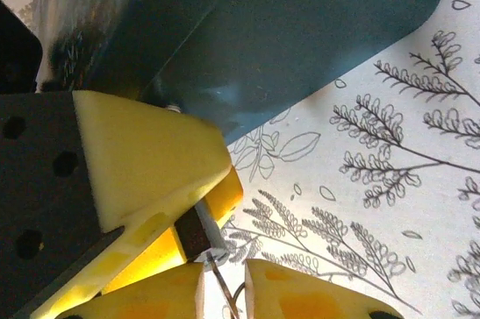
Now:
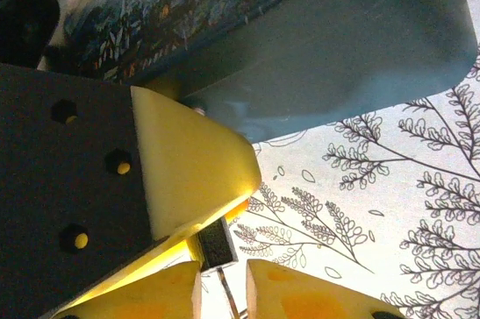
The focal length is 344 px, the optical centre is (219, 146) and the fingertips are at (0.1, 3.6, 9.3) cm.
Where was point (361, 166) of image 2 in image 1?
[385, 176]
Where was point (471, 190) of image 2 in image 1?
out of view
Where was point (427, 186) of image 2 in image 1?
[473, 196]
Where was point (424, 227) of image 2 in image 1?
[477, 252]
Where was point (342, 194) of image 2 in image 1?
[368, 212]
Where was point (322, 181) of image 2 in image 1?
[343, 199]
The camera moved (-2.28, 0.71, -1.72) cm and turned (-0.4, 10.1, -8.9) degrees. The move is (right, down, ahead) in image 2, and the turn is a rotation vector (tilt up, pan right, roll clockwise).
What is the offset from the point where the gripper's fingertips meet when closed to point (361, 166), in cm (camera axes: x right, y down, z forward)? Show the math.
Same point in image 1: (385, 176)
Lens distortion: small
Without the rotation = (385, 176) rotated by (0.4, -10.1, 8.9) degrees = (310, 191)
Shift in x = 310 - 361 = -51 px
Pixels from centre = 310 - 219 = 91 px
Depth = (focal length × move right - pixels from centre × move ahead) / shift = (344 × (-2.28) - 91 × (-1.72)) / (-51) = (-784.32 - (-156.52)) / (-51) = -627.8 / (-51) = 12.3 cm
Right of the camera = (x - centre x) × depth / focal length = (361 - 219) × 12.3 / 344 = 5.1 cm
Down from the camera = (y - centre y) × depth / focal length = (166 - 146) × 12.3 / 344 = 0.7 cm
From the fingertips = (right, down, depth) - fingertips = (5.1, 0.7, 12.3) - (0.1, 3.6, 9.3) = (5.0, -2.9, 3.0) cm
Between the fingers? no
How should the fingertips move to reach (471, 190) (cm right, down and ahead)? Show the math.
Same point in image 1: out of view, so can't triangulate
Depth ≈ 10.0 cm
Right of the camera = (x - centre x) × depth / focal length = (471 - 219) × 10.0 / 344 = 7.3 cm
Down from the camera = (y - centre y) × depth / focal length = (190 - 146) × 10.0 / 344 = 1.3 cm
From the fingertips = (right, down, depth) - fingertips = (7.3, 1.3, 10.0) - (0.1, 3.6, 9.3) = (7.2, -2.3, 0.7) cm
Between the fingers? no
